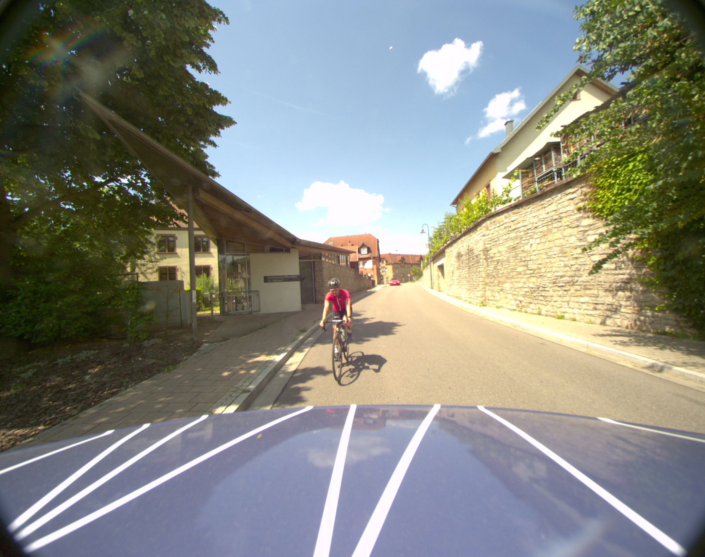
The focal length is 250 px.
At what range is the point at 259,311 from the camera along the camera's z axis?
11.8 m

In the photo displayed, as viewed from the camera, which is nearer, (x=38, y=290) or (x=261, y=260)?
(x=38, y=290)

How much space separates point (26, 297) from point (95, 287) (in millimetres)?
1853

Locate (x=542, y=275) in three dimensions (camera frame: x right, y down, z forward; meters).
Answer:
(6.14, -0.18, 8.05)

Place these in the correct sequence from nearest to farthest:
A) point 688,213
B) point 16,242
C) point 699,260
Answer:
1. point 688,213
2. point 699,260
3. point 16,242

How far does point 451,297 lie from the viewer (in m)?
17.4

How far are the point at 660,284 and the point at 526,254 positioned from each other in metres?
3.78

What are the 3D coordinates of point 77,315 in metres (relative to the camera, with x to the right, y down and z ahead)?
(-6.81, 0.84, 6.09)

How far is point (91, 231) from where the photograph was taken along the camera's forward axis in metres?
8.52

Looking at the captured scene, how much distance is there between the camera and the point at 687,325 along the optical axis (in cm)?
473

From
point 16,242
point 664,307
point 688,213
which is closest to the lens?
point 688,213

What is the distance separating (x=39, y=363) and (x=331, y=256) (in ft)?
49.1

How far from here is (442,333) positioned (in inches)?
286

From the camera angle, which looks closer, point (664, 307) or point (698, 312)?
point (698, 312)

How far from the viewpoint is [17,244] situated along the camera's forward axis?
19.7 ft

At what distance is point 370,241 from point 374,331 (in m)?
47.8

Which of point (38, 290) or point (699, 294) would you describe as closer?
point (699, 294)

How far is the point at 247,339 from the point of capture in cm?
704

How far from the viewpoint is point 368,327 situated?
28.4ft

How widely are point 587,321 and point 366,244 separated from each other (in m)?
45.5

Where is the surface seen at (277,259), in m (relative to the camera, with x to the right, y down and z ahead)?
(-3.77, -1.07, 12.20)

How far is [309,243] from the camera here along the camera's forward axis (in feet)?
41.7

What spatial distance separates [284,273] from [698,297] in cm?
1244
